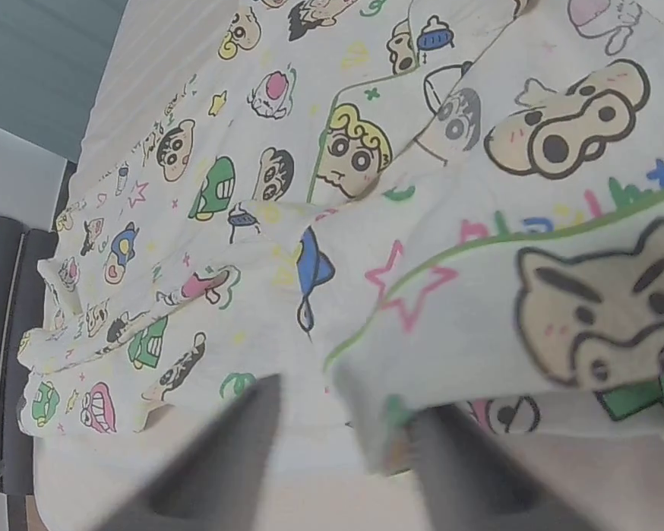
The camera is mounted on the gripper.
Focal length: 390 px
### whats closer to the camera the point at x=302, y=98 or the point at x=80, y=255
The point at x=302, y=98.

### Quick one: the point at x=399, y=52 or the point at x=247, y=174, which is farther out from the camera?
The point at x=247, y=174.

### What depth would a depth sensor at the camera report for the point at x=490, y=53?
155 mm.

### what depth is the point at x=581, y=53 at
130 mm.

### Estimate the distance that separates the point at x=247, y=174 and the point at x=80, y=255.
293 mm.

### What's the range from the camera to the point at x=93, y=153?
503 mm.

### Report the point-to-point distance between the point at x=490, y=53 and the point at x=302, y=98.
115 mm.

